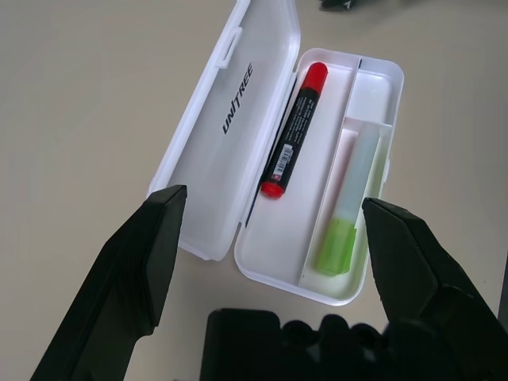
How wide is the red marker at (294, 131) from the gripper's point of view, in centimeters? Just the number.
1.7
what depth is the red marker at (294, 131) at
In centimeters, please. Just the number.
23.6
